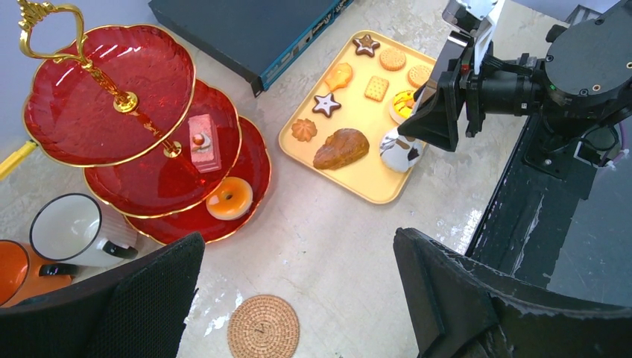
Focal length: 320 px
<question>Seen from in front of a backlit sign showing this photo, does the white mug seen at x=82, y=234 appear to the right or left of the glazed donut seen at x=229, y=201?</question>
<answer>Left</answer>
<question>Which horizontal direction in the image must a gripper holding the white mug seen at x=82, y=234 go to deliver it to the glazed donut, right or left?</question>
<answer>Right</answer>
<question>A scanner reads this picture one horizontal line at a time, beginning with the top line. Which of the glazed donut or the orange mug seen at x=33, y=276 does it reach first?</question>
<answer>The glazed donut</answer>
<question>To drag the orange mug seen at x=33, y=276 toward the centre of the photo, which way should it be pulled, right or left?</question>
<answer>Right</answer>
